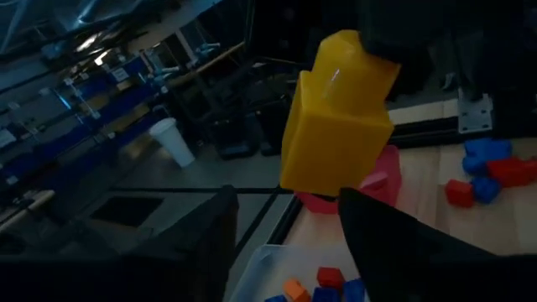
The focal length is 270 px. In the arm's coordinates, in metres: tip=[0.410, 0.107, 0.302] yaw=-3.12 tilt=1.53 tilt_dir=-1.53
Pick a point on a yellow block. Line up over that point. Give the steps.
Yellow block: at (336, 117)
Going straight down, the gripper lands at: (295, 200)
Gap right in the picture ~ 0.026 m
Gap up in the picture ~ -0.011 m (measured parallel to the ground, though from here the point appears above the landing spot)
Picture right, in the arm's axes = (cos(yaw), sin(yaw)) = (cos(-3.12), sin(-3.12)) = (-1.000, -0.022)
Picture up, in the arm's axes = (-sin(yaw), cos(yaw)) = (0.022, -1.000)
Move = gap right * picture right + gap up * picture up = 0.026 * (-1.000, -0.022) + (-0.011) * (0.022, -1.000) = (-0.026, 0.010) m
Target = tip + move = (0.410, 0.107) + (-0.026, 0.010) = (0.384, 0.117) m
Distance to move = sqrt((-0.026)**2 + 0.010**2) = 0.028 m
Lined up to begin with (within 0.02 m)? 0.028 >= 0.02, so no
